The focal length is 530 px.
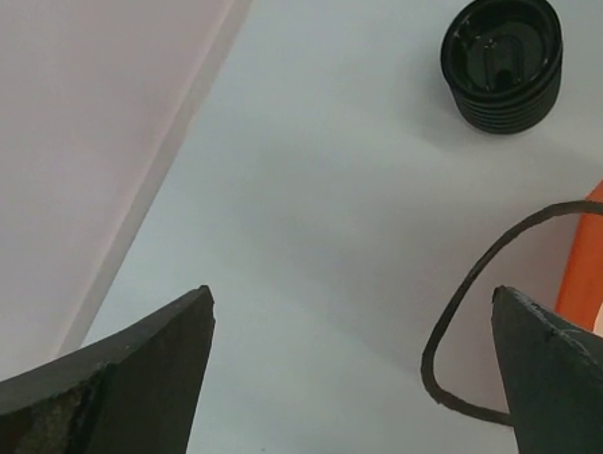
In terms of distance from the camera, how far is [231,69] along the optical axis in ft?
1.86

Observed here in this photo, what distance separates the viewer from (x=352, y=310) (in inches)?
19.15

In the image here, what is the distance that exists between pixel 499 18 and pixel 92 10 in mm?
333

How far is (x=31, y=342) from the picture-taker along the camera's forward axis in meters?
0.58

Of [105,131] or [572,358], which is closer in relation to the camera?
[572,358]

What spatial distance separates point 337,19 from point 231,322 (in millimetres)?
319

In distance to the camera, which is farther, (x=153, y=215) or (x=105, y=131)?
(x=153, y=215)

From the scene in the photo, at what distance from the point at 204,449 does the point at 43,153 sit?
0.31 m

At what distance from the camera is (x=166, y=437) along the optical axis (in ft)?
0.39

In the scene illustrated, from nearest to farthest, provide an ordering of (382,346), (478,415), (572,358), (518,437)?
(572,358)
(518,437)
(478,415)
(382,346)

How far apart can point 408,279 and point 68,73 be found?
34.2cm

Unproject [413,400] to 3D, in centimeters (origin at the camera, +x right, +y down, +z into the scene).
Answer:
(9.9, 15.4, 45.5)

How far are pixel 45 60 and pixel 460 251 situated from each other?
38.0 cm

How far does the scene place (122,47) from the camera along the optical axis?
1.641 feet

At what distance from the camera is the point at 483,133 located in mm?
461

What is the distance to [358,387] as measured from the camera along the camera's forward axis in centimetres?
47.6

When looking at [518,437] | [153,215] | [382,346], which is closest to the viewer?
[518,437]

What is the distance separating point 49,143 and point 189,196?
138 mm

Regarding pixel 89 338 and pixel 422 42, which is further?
pixel 89 338

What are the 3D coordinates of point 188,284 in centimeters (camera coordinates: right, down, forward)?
(-11.5, 5.9, 55.5)

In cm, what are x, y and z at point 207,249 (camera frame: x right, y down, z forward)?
(-9.5, 2.3, 55.2)

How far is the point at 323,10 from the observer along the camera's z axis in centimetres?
53.6

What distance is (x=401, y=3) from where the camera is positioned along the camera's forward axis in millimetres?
505
